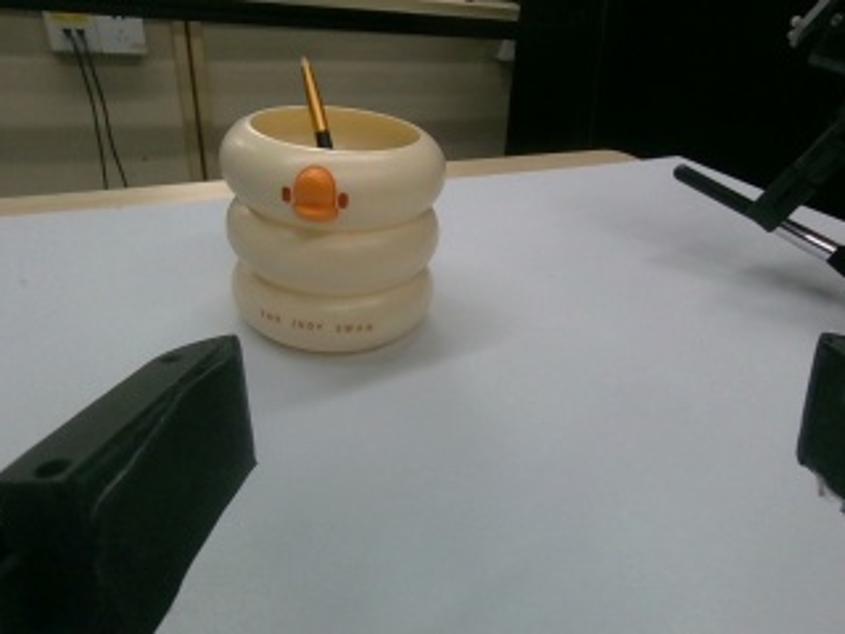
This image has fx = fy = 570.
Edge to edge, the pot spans 9.6 cm.
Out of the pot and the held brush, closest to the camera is the pot.
